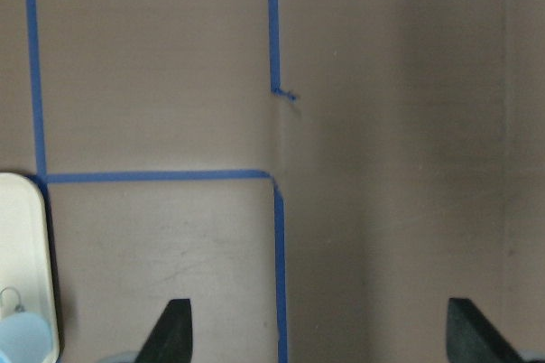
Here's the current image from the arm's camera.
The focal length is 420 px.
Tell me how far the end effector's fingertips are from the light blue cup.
around 38.5 centimetres
